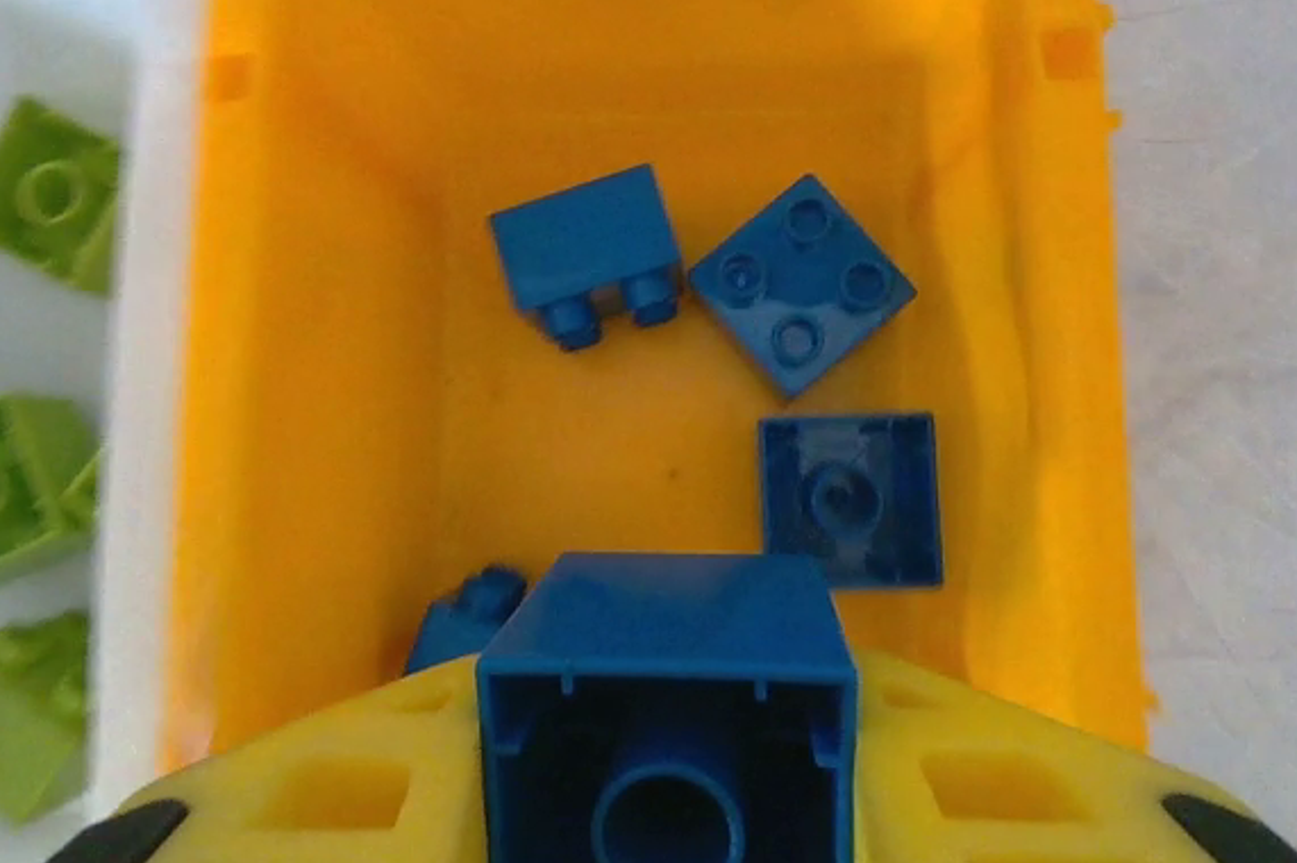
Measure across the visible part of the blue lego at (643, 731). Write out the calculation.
Physical size ≈ 3.0 cm
Edges: (480, 731), (857, 731)
Size in the image = 857 - 480 = 377 px
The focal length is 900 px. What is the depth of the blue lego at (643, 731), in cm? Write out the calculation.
Distance from the camera = focal length × physical size / size in the image = 900 × 3.0 / 377 = 7.2 cm
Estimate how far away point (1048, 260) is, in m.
0.112
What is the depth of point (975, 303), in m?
0.140
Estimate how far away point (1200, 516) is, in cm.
17.9
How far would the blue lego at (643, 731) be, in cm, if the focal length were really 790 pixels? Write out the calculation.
Distance from the camera = focal length × physical size / size in the image = 790 × 3.0 / 377 = 6.3 cm
